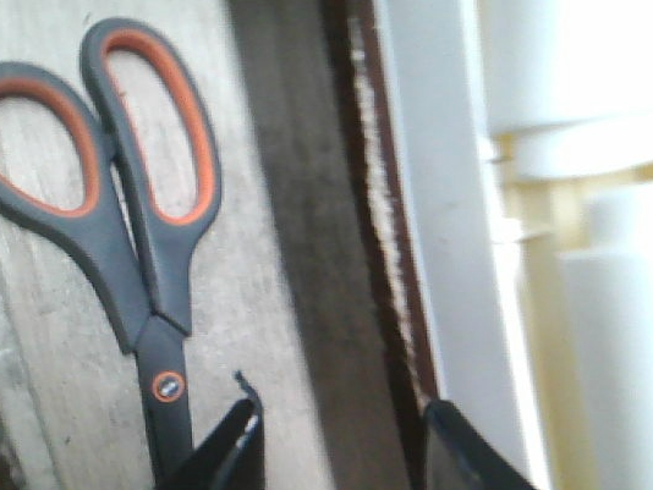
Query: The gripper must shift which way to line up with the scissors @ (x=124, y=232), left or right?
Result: Left
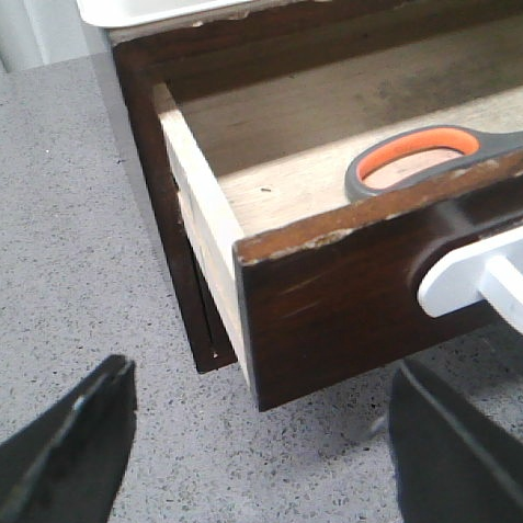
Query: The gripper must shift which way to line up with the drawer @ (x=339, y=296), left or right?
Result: Right
